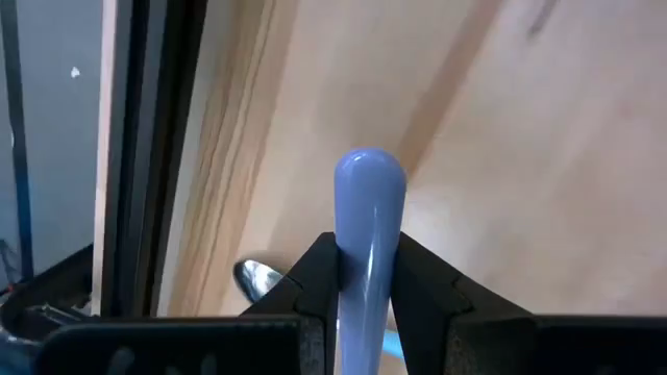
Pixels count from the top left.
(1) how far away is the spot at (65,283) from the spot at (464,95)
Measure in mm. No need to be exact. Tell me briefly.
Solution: ~228 mm
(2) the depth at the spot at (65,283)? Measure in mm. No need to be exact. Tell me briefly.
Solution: 190 mm or so.
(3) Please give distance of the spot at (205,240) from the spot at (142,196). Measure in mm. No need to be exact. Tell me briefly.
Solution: Close to 33 mm.
